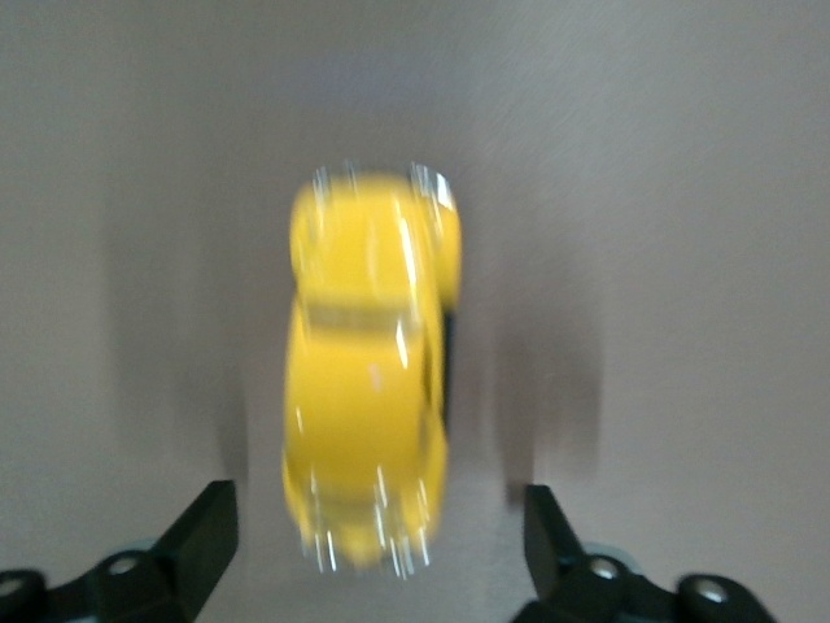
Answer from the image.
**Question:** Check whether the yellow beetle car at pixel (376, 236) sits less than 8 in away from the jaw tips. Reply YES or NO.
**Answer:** YES

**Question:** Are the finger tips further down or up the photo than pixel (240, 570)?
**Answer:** up

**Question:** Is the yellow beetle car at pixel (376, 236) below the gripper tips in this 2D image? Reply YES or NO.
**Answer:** NO

